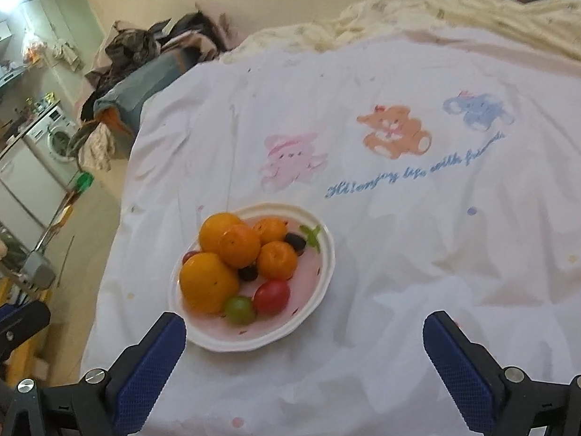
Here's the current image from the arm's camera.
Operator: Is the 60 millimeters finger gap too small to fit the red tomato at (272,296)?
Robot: no
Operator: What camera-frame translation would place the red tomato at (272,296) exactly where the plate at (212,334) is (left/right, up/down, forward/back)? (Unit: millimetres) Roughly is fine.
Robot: 63 millimeters left, then 42 millimeters down, then 2 millimeters back
